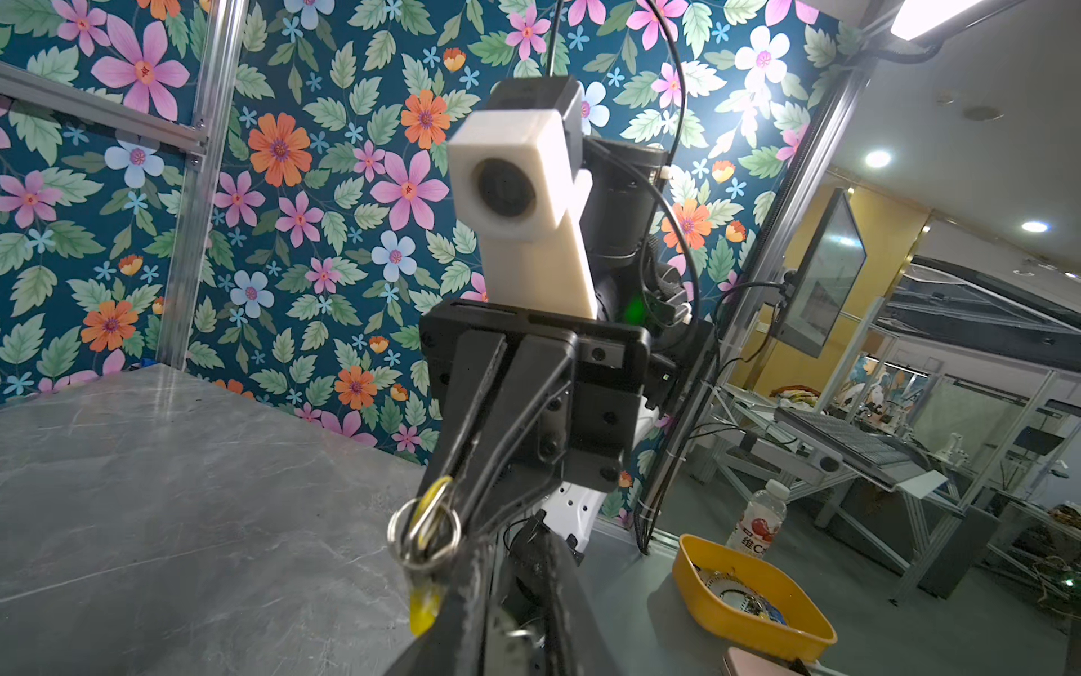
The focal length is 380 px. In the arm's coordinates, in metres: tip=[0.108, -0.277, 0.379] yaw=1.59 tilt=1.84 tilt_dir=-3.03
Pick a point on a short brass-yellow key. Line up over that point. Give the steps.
Short brass-yellow key: at (434, 497)
Where the gripper would land: below the image
Error right in the image: about -0.024 m
Error up in the image: about 0.014 m
Image right, in the arm's axes = (cos(yaw), sin(yaw)) = (cos(1.59), sin(1.59)) = (-0.019, 1.000)
Image up, in the arm's axes = (-sin(yaw), cos(yaw)) = (-1.000, -0.019)
Move = error right * image right + error up * image up = -0.024 * (-0.019, 1.000) + 0.014 * (-1.000, -0.019) = (-0.014, -0.024) m
Target = tip + move = (0.108, -0.277) + (-0.014, -0.024) = (0.094, -0.301) m
Length of the move = sqrt((-0.014)^2 + (-0.024)^2) = 0.028 m
Lined up before the move (within 0.02 m)? 0.028 >= 0.02, so no
